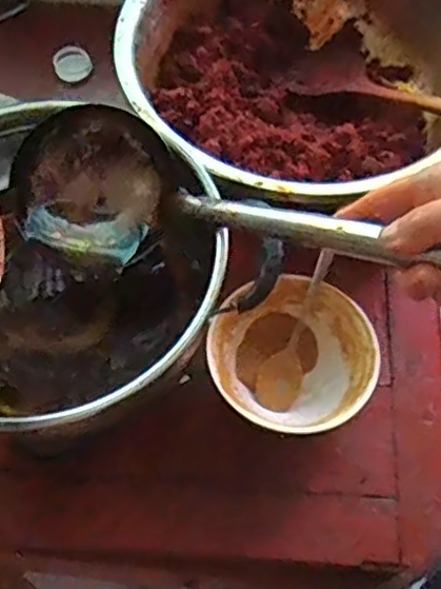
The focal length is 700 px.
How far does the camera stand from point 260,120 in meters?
0.68

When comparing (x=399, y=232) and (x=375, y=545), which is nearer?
(x=399, y=232)

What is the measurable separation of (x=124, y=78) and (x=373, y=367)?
0.34 meters

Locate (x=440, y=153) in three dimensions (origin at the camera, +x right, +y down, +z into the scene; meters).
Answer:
(0.189, -0.122, 0.596)

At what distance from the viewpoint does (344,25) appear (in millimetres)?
798

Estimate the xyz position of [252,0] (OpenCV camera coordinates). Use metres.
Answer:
(0.036, -0.332, 0.775)

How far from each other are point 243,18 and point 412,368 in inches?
16.84

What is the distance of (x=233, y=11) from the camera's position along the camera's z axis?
2.512 ft

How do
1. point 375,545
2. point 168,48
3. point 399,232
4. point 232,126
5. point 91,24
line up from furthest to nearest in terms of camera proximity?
point 91,24 > point 168,48 > point 232,126 > point 375,545 > point 399,232

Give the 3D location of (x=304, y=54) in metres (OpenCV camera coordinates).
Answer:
(0.097, -0.277, 0.795)

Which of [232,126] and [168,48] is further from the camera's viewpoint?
[168,48]

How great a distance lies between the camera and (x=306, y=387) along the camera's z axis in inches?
23.27

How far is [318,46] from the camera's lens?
2.676 feet

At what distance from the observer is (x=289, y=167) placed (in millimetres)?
642

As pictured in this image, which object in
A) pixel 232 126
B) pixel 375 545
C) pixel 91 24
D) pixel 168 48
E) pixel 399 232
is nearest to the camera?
pixel 399 232

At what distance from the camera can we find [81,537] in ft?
1.90

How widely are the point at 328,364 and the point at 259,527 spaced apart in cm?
14.4

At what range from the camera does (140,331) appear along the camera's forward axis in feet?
1.87

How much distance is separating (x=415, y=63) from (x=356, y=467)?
0.46 meters

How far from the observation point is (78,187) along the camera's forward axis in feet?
1.75

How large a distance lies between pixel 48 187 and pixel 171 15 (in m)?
0.29

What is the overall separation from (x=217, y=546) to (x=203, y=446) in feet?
0.26
